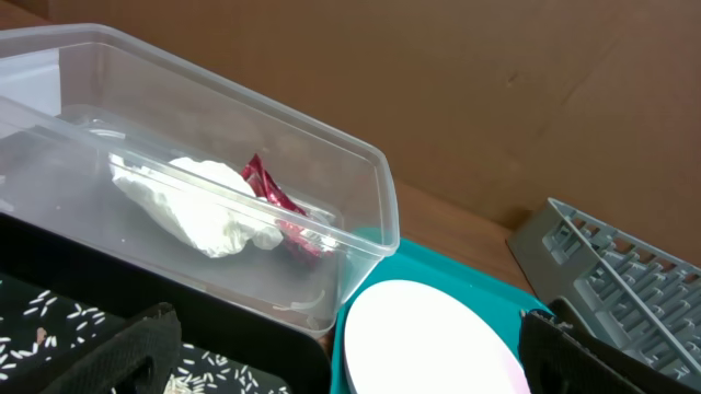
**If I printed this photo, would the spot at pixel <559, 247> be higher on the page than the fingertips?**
Yes.

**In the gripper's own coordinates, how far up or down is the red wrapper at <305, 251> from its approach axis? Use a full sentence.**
The gripper's vertical error to the red wrapper at <305, 251>, expressed in its own frame, is 71 mm down.

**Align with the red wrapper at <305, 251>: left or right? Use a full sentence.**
To line up with the red wrapper at <305, 251>, the gripper must shift left.

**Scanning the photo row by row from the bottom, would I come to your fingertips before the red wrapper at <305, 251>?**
Yes.

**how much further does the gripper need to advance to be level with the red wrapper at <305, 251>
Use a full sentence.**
The approach depth from the fingertips to the red wrapper at <305, 251> is about 137 mm.

